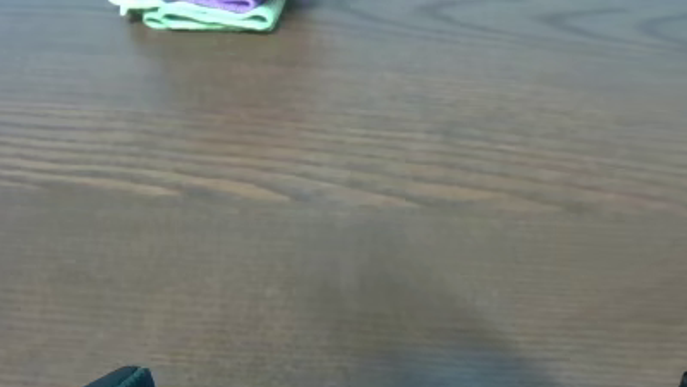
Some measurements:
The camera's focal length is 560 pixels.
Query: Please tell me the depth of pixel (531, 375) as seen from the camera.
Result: 0.243 metres
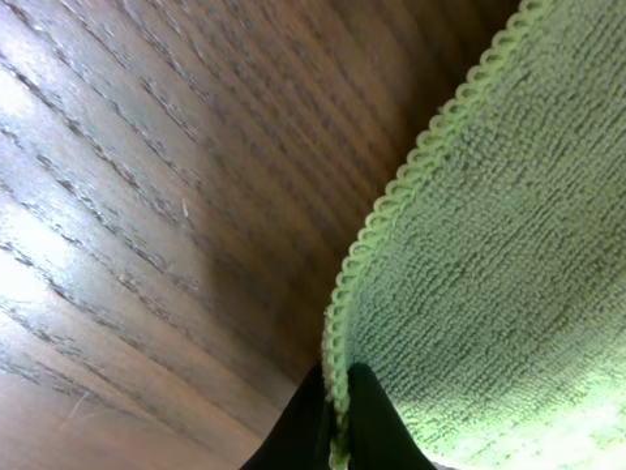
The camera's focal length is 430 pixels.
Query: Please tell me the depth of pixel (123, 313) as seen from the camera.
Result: 0.083 metres
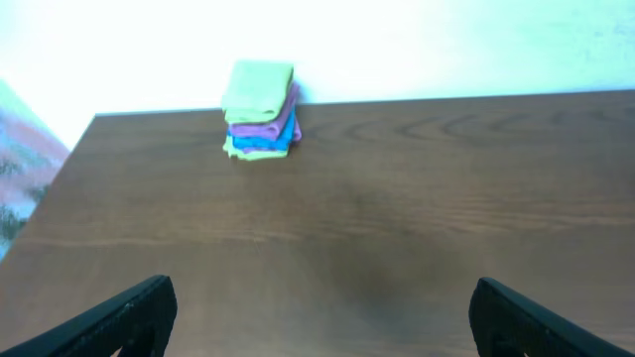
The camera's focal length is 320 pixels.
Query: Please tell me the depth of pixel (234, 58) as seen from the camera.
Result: 0.693 metres
